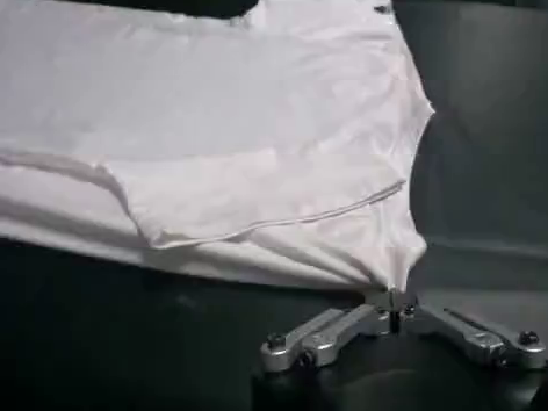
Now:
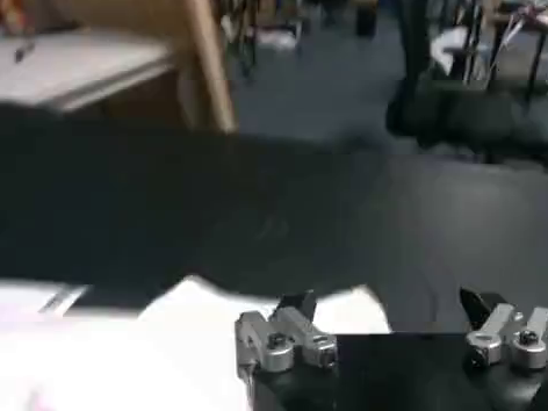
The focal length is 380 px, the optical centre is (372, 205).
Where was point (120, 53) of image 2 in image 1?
out of view
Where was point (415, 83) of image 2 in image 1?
out of view
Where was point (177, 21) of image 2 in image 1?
out of view
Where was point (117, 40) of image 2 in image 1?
out of view
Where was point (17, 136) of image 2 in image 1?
out of view
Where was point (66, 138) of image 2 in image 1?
out of view
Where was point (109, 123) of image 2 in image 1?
out of view
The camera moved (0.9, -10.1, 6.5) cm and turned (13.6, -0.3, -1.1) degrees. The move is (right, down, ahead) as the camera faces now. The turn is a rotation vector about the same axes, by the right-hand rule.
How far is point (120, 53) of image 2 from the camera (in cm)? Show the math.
Same point in image 1: out of view, so can't triangulate
Depth ≈ 102.5 cm
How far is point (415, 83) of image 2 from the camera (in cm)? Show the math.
Same point in image 1: out of view, so can't triangulate
Depth ≈ 154.1 cm
